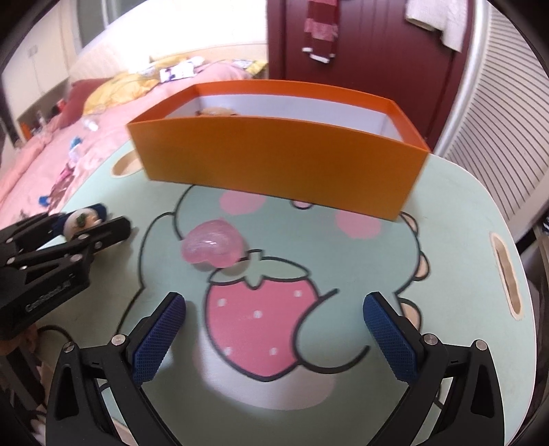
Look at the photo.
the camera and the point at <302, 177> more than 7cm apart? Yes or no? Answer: yes
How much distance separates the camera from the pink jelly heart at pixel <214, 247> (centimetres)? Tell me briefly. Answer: It's roughly 12.1cm from the lens.
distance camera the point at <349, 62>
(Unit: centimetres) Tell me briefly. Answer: 58.3cm.
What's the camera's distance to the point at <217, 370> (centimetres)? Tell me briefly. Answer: 9.0cm.
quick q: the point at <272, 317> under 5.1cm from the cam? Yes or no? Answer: no
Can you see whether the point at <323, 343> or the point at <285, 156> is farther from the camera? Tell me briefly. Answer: The point at <285, 156> is further.
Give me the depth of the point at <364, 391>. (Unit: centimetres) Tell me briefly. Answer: Close to 8.1cm.
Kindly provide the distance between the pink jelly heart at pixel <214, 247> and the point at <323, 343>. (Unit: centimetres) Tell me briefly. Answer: Around 8.2cm.
